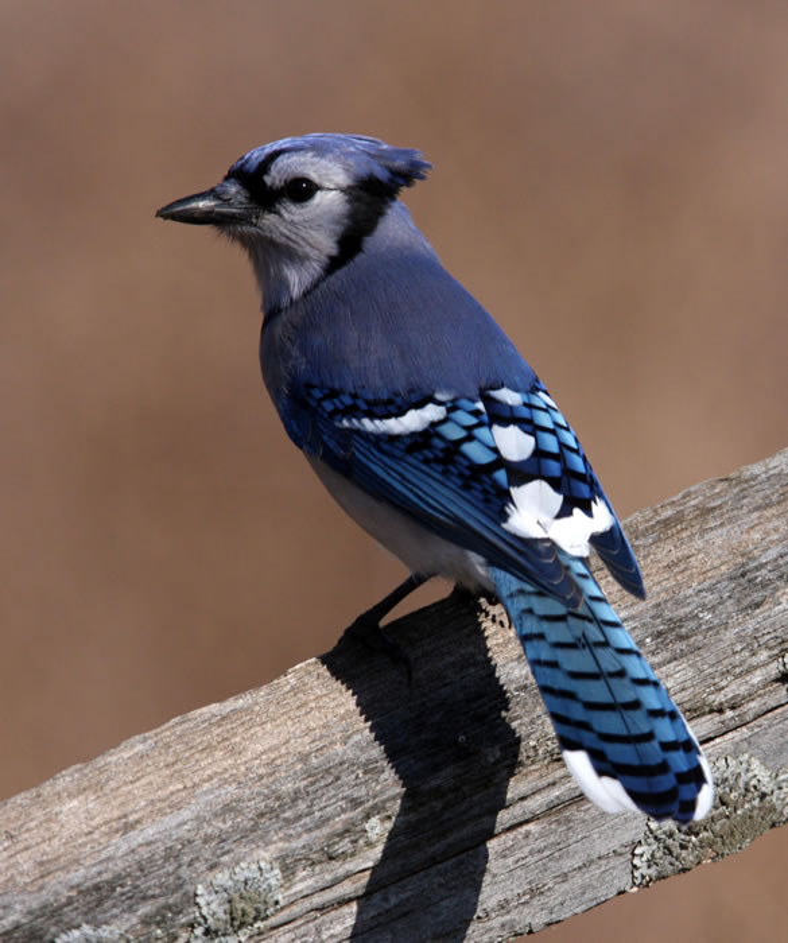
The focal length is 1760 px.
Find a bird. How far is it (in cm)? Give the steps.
Location: (447, 446)
Edge pixels: (259, 150), (690, 818)
Size in pixels = √((690 - 259)² + (818 - 150)²) = 795 px
Physical size ≈ 21.8 cm
Depth = focal length × physical size / size in pixels = 1760 × 21.8 / 795 = 48.3 cm
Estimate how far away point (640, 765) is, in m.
0.362
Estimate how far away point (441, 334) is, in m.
0.500
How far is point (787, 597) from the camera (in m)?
0.415
